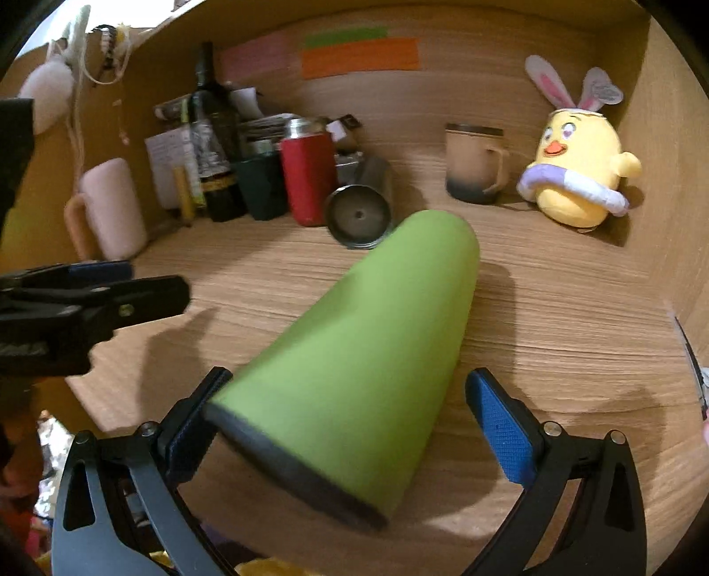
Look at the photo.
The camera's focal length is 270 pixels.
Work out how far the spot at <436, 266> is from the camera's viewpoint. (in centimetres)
11.7 cm
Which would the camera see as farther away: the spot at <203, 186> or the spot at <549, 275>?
The spot at <203, 186>
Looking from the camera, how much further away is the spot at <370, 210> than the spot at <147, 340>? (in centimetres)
7.2 cm
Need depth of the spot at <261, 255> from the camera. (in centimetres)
26.4 cm
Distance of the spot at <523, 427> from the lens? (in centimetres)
6.5 cm
